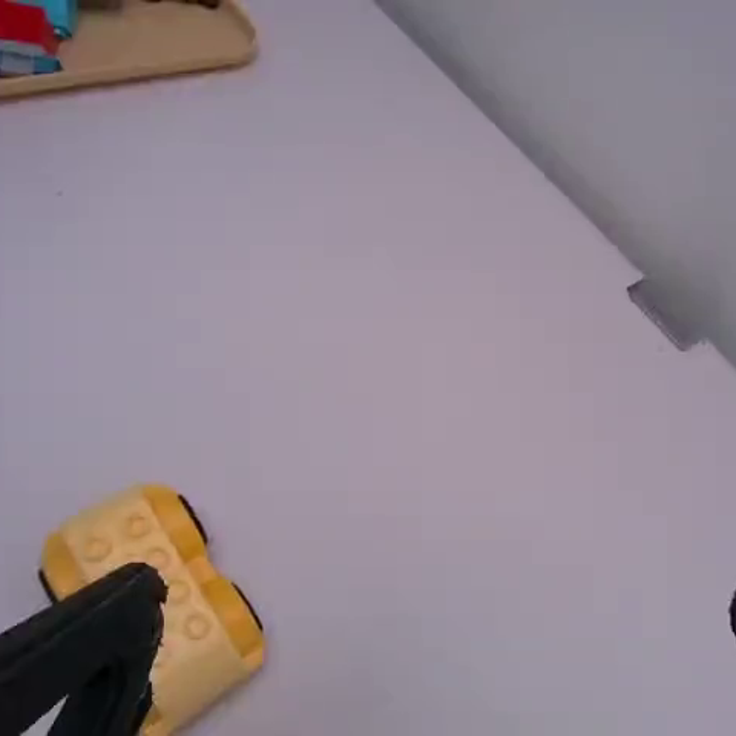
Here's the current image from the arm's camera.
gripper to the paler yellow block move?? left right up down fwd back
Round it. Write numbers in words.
Nine centimetres to the left, twelve centimetres down and nine centimetres forward
